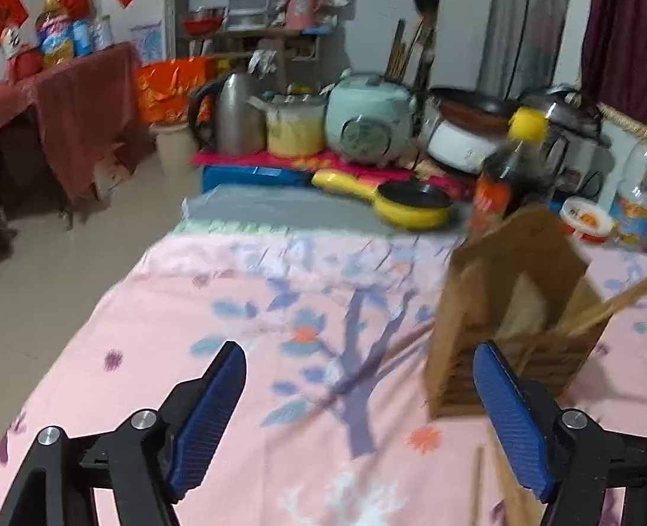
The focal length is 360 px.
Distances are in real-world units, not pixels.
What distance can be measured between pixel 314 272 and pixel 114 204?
5.255ft

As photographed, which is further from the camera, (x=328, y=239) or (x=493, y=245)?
(x=328, y=239)

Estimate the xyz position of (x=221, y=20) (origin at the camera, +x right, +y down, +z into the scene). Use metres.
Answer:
(-0.597, -1.312, 1.617)

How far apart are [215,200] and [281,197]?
142 mm

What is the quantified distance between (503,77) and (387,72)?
74.2cm

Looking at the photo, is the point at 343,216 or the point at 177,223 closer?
the point at 343,216

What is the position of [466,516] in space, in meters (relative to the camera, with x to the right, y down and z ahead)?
(0.110, 0.208, 0.226)

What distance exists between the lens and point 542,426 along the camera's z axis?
0.065m

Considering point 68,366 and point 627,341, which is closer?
point 68,366

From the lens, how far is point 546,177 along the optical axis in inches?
11.01

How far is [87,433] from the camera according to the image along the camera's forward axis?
26.9 cm

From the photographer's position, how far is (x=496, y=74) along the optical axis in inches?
71.35

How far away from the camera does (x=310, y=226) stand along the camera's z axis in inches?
25.20

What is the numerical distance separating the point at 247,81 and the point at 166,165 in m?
1.177

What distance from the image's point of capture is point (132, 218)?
154.9cm

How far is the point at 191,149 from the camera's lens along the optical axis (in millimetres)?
1758

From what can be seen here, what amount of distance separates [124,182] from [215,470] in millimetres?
1963

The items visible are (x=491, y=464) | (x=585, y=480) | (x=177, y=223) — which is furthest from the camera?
(x=177, y=223)

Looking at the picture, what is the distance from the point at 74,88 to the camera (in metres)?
1.160

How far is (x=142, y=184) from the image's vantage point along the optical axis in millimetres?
1819

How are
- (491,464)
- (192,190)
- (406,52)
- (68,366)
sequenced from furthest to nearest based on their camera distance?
1. (406,52)
2. (192,190)
3. (68,366)
4. (491,464)

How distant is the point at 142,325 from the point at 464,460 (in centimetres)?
38.0

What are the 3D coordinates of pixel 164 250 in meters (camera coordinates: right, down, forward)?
(-0.248, -0.017, 0.529)
